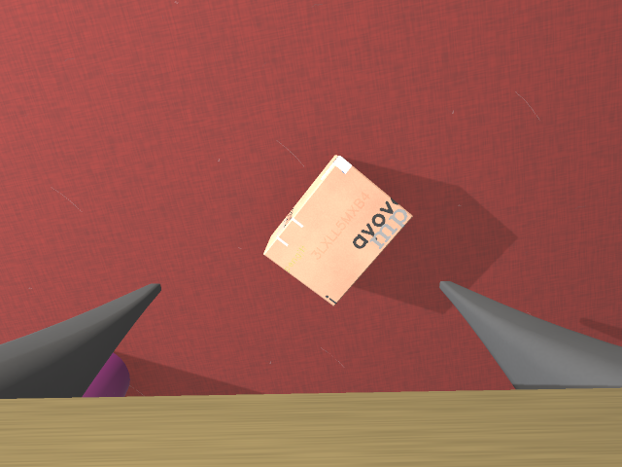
Q: What's the distance to the box seen at (335, 231) from the camera position?
A: 20.9 cm.
Q: What's the distance to the point at (167, 121) from the camera position?
A: 23.8 cm.
Q: What's the distance to the point at (83, 213) from the camera position?
A: 25.3 cm.
Q: What's the distance to the point at (184, 108) from the camera position?
A: 23.6 cm.
Q: What's the distance to the point at (184, 45) from the camera position?
A: 22.6 cm.
Q: What's the distance to the point at (615, 213) from the camera position?
A: 25.6 cm.
Q: Give the depth of the point at (501, 17) relative to the camera.
A: 22.4 cm.
